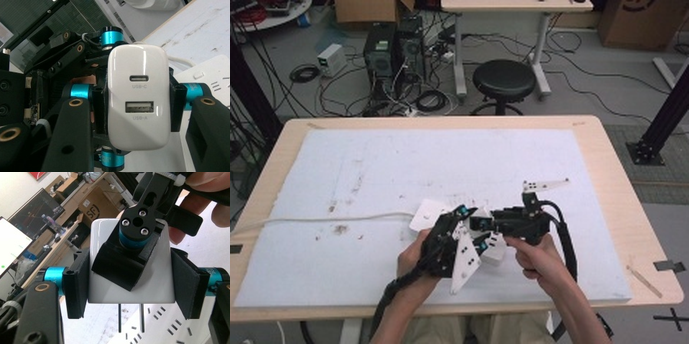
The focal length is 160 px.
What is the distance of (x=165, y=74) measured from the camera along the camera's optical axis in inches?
3.38

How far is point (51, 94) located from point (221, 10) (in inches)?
17.24

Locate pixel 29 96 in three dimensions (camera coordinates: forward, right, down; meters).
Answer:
(0.146, -0.078, 0.010)

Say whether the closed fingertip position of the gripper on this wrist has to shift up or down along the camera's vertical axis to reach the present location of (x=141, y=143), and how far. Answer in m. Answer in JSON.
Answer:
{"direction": "down", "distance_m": 0.024}

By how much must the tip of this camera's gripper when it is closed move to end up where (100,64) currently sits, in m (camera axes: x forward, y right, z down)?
(0.011, -0.024, -0.023)

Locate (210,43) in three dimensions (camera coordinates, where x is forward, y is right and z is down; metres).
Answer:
(0.306, 0.193, -0.086)

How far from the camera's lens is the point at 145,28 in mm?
1779

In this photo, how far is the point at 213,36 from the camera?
31.7 centimetres

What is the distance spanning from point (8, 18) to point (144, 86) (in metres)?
2.322

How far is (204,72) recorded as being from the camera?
0.219 meters

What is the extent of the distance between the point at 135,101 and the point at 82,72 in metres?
0.074

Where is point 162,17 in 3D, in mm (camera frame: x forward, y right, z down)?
(1710, 523, -763)

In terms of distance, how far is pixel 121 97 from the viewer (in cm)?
8.3

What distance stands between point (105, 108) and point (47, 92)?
0.081 m

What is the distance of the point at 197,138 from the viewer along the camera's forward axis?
71 mm

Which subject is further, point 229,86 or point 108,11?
point 108,11

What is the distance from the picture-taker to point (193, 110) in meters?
0.074

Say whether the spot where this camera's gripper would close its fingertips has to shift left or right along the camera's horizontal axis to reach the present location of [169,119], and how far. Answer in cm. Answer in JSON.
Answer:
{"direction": "right", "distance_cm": 1.7}

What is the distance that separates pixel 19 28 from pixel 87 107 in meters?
2.289

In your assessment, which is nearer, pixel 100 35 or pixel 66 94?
pixel 66 94

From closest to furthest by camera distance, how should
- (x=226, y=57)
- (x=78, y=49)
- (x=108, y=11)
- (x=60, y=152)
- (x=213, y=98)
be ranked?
(x=60, y=152)
(x=213, y=98)
(x=78, y=49)
(x=226, y=57)
(x=108, y=11)

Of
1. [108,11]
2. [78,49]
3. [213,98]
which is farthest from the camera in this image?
[108,11]

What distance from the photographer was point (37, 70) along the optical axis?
145 mm

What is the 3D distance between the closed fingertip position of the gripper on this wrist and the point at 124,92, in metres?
0.031

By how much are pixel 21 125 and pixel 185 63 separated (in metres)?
0.309

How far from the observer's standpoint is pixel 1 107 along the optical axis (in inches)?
4.94

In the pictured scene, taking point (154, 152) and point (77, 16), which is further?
point (77, 16)
